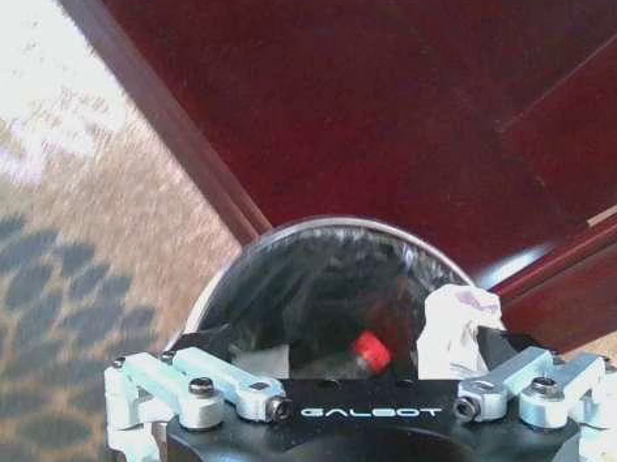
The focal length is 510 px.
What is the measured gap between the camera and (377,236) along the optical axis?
336mm

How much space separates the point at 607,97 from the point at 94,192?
609mm

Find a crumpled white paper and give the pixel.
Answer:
(455, 333)

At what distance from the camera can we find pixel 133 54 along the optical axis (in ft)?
1.80

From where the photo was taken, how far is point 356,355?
43.1 centimetres

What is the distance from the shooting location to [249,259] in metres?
0.30

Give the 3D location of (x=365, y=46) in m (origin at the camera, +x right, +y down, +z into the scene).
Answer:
(0.079, -0.256, 0.698)

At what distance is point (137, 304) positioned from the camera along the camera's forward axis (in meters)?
0.51

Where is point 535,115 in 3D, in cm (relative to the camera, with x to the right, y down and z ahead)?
(31.1, -15.9, 68.3)

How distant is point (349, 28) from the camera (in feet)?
2.30

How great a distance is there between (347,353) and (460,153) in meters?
0.35

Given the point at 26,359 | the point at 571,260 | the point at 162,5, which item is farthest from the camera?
the point at 162,5

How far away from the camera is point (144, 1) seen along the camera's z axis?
582 millimetres

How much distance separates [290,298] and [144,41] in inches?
13.51

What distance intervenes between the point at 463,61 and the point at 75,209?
21.53 inches

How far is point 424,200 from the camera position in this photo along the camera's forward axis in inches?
24.36

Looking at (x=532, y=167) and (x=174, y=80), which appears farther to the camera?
(x=532, y=167)

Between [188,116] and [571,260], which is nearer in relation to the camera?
[571,260]
